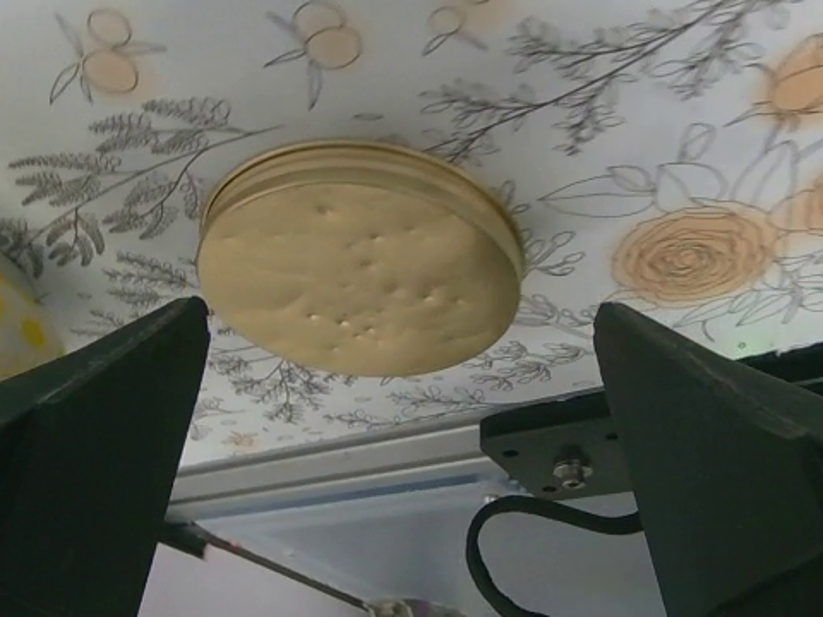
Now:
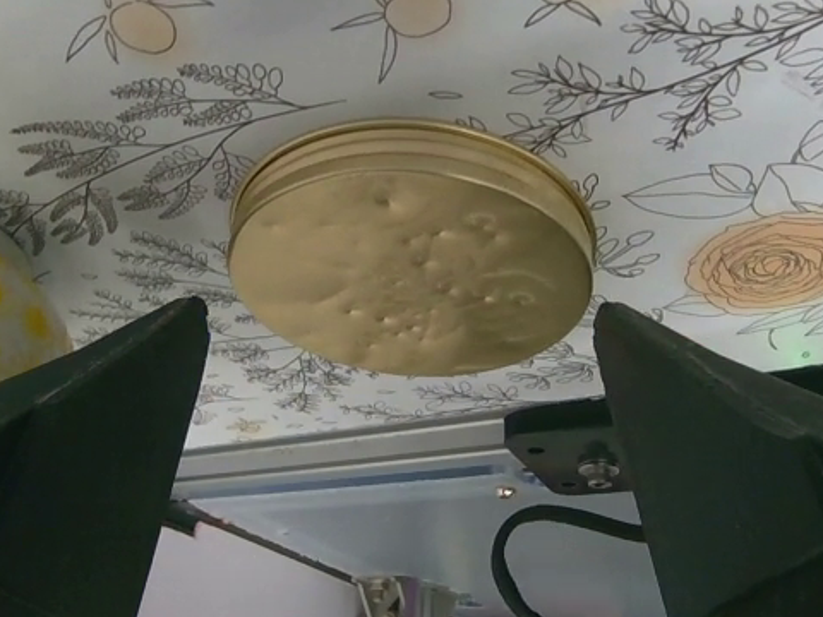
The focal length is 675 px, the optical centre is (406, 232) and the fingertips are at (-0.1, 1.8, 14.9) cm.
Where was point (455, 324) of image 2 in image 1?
[404, 325]
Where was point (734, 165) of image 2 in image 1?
[630, 166]
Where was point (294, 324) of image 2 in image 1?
[263, 330]
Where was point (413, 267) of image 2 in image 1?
[359, 271]
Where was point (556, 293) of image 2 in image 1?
[489, 293]
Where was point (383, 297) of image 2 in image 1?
[337, 301]
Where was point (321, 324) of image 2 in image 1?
[287, 329]
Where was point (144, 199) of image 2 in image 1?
[126, 222]
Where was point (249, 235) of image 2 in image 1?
[211, 247]
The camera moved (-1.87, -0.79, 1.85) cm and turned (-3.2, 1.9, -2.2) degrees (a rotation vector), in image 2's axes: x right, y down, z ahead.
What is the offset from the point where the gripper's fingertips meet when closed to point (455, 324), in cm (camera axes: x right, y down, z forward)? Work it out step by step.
Same point in image 1: (404, 325)
Lens distortion: small
Without the rotation = (404, 325) rotated by (3.2, -1.9, 2.2) degrees = (379, 286)
Disparity in x = 379 - 455 = -76 px
Pixels from centre = 379 - 406 = -27 px
Depth = (focal length * move right - pixels from centre * move ahead) / disparity = (675 * (-1.87) - (-27) * 1.85) / (-76) = (-1262.25 - (-49.95)) / (-76) = -1212.3 / (-76) = 16.0 cm
Right of the camera = (x - centre x) * depth / focal length = (455 - 406) * 16.0 / 675 = 1.2 cm
Down from the camera = (y - centre y) * depth / focal length = (324 - 232) * 16.0 / 675 = 2.2 cm
From the fingertips = (right, down, depth) - fingertips = (1.2, 2.2, 16.0) - (-0.1, 1.8, 14.9) = (1.3, 0.4, 1.1) cm
Would the fingertips close on that exact spot? yes
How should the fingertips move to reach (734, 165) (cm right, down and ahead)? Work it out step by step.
Same point in image 1: (630, 166)
Lens distortion: small
Without the rotation = (630, 166) rotated by (3.2, -1.9, 2.2) degrees = (610, 137)
Disparity in x = 610 - 734 = -124 px
Pixels from centre = 610 - 406 = 204 px
Depth = (focal length * move right - pixels from centre * move ahead) / disparity = (675 * (-1.87) - 204 * 1.85) / (-124) = (-1262.25 - 377.4) / (-124) = -1639.65 / (-124) = 13.2 cm
Right of the camera = (x - centre x) * depth / focal length = (734 - 406) * 13.2 / 675 = 6.4 cm
Down from the camera = (y - centre y) * depth / focal length = (165 - 232) * 13.2 / 675 = -1.3 cm
From the fingertips = (right, down, depth) - fingertips = (6.4, -1.3, 13.2) - (-0.1, 1.8, 14.9) = (6.5, -3.1, -1.7) cm
Would the fingertips close on that exact spot? no
